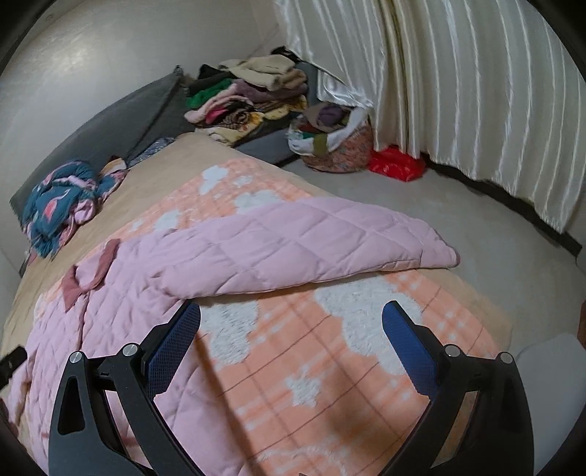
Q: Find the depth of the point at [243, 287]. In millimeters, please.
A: approximately 255 mm
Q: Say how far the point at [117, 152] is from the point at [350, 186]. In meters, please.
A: approximately 1.870 m
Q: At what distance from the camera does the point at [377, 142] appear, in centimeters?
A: approximately 121.0 cm
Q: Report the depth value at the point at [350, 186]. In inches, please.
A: approximately 50.8 in
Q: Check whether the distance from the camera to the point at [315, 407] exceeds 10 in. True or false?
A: false
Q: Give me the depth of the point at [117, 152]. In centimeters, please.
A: approximately 135.9 cm
